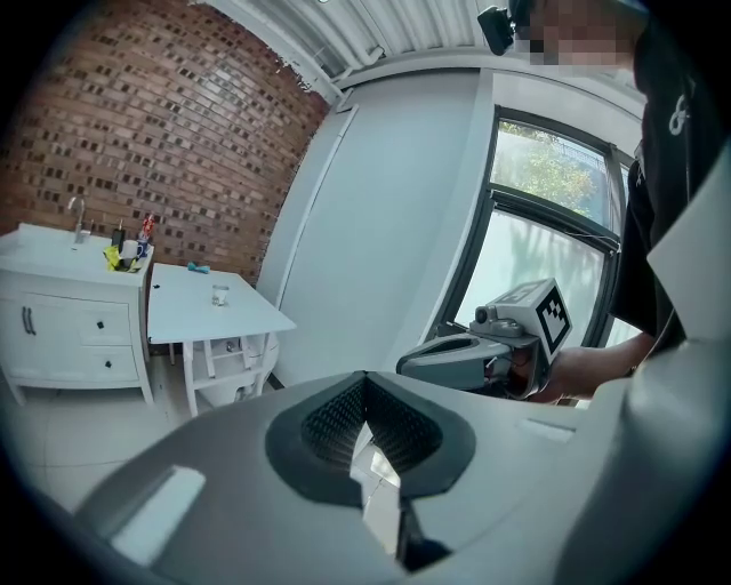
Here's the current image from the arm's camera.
- Give the depth of point <354, 240> relative to the camera.
- Approximately 94.3 centimeters.
- Give the depth of point <329, 351> relative to the camera.
- Approximately 96.7 centimeters.
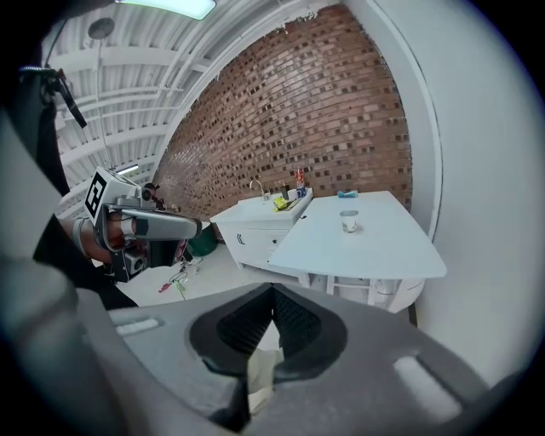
- Give the depth of point <197, 159> relative to the camera.
- Approximately 184.3 centimeters.
- Give the depth of point <192, 187> relative to the camera.
- Approximately 228.5 centimeters.
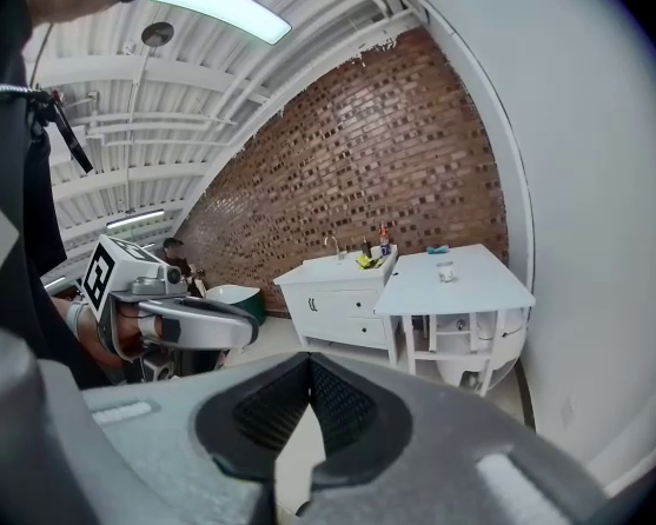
- Give the depth of point <222, 118> relative to the camera.
- Approximately 151.1 centimeters.
- Give the depth of point <405, 257> relative to the camera.
- Approximately 129.1 centimeters.
